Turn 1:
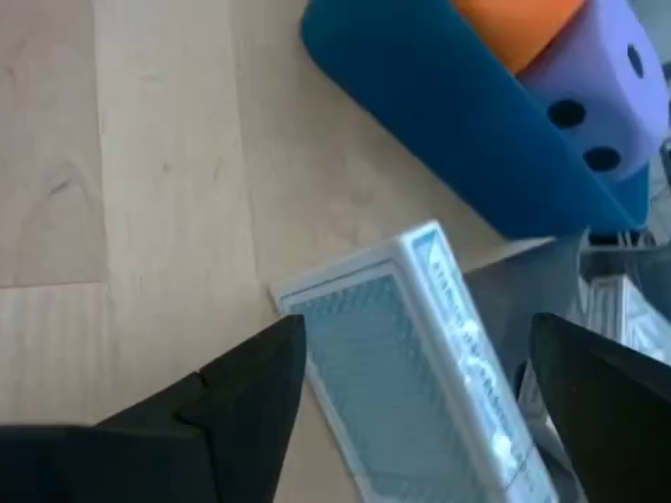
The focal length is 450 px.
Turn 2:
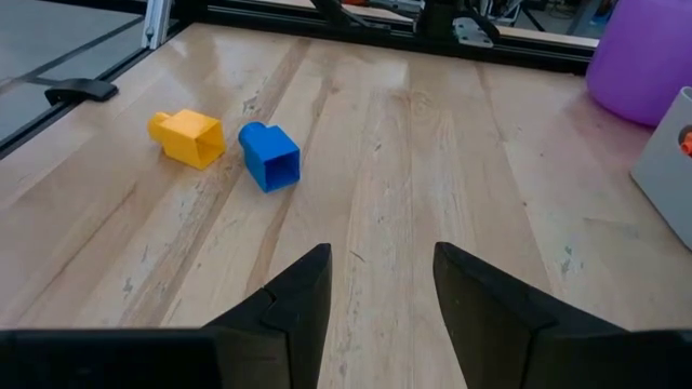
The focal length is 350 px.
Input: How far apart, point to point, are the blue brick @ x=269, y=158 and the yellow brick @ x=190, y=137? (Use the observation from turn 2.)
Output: 66 mm.
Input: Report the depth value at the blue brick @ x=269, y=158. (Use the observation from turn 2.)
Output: 253 mm.
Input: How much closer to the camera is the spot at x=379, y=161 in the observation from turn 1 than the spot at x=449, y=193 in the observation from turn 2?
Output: 83 mm.
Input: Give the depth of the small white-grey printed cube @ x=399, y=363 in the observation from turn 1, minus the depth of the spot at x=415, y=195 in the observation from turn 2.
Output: -160 mm.
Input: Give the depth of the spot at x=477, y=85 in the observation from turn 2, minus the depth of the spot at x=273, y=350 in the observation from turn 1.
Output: 362 mm.
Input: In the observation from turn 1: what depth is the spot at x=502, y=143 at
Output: 191 mm.
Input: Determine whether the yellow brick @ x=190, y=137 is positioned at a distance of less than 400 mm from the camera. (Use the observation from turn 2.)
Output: Yep.
